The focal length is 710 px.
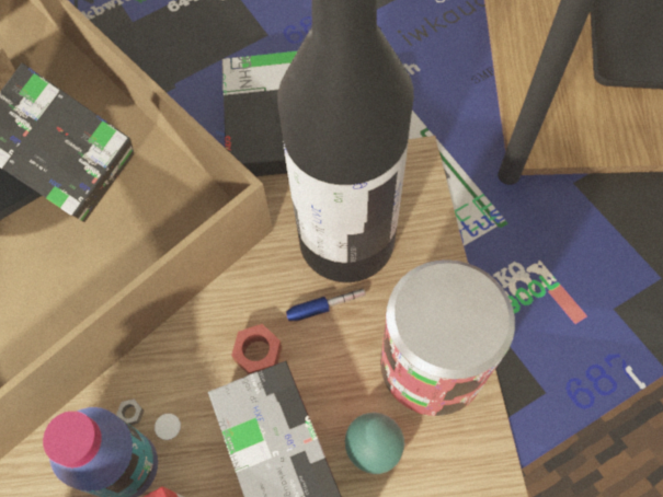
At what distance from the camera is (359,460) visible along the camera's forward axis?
0.464 metres

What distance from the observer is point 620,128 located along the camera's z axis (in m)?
0.593

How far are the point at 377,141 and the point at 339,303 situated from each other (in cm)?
18.4

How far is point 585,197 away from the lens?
22.78 inches

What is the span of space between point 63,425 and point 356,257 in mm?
225

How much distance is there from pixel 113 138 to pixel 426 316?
247 millimetres

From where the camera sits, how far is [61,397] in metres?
0.502

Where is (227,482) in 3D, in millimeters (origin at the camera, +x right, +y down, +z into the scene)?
(-72, 162, 489)

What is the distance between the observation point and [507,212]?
574 millimetres

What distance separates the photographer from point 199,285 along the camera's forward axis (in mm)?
541

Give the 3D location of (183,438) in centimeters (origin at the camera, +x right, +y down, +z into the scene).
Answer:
(-10.6, 13.6, 50.2)

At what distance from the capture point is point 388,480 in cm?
48.8

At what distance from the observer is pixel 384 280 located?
0.550m
